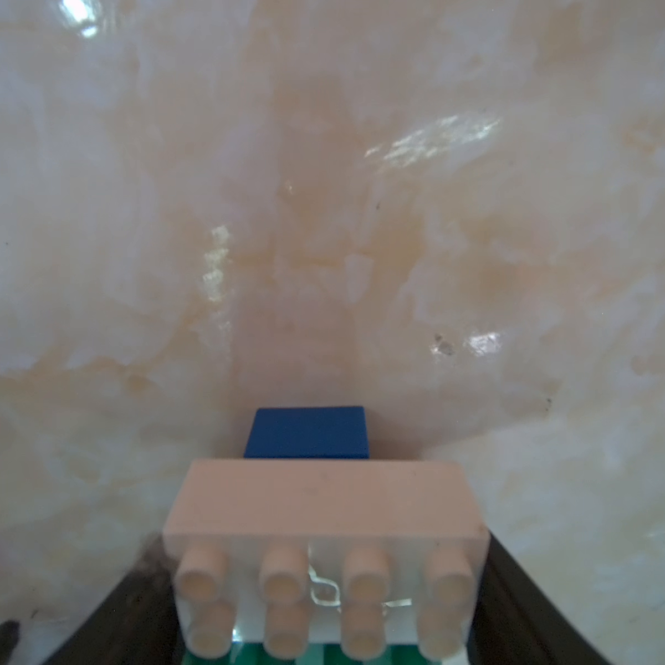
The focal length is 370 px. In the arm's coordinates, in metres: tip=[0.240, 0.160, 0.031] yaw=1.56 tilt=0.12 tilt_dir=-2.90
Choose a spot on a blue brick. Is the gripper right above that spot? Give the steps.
Blue brick: at (307, 431)
Spot straight below the gripper: (318, 539)
Error right in the image ≈ -0.004 m
Error up in the image ≈ 0.021 m
Image right, in the arm's axes = (cos(yaw), sin(yaw)) = (cos(1.56), sin(1.56)) = (0.011, 1.000)
Image up, in the arm's axes = (-sin(yaw), cos(yaw)) = (-1.000, 0.011)
Move = error right · image right + error up · image up = -0.004 · (0.011, 1.000) + 0.021 · (-1.000, 0.011) = (-0.021, -0.004) m
New position = tip + move = (0.240, 0.160) + (-0.021, -0.004) = (0.219, 0.156) m
Distance to move = √((-0.021)² + (-0.004)²) = 0.021 m
Lined up (within 0.02 m)? 0.021 ≥ 0.02, so no
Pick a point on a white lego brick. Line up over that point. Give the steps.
White lego brick: at (324, 535)
Spot straight below the gripper: (318, 539)
Error right in the image ≈ 0.001 m
Error up in the image ≈ 0.023 m
Image right, in the arm's axes = (cos(yaw), sin(yaw)) = (cos(1.56), sin(1.56)) = (0.011, 1.000)
Image up, in the arm's axes = (-sin(yaw), cos(yaw)) = (-1.000, 0.011)
Move = error right · image right + error up · image up = 0.001 · (0.011, 1.000) + 0.023 · (-1.000, 0.011) = (-0.023, 0.001) m
New position = tip + move = (0.240, 0.160) + (-0.023, 0.001) = (0.217, 0.161) m
Distance to move = √((-0.023)² + 0.001²) = 0.023 m
Lined up before the move (within 0.02 m)? 0.023 ≥ 0.02, so no
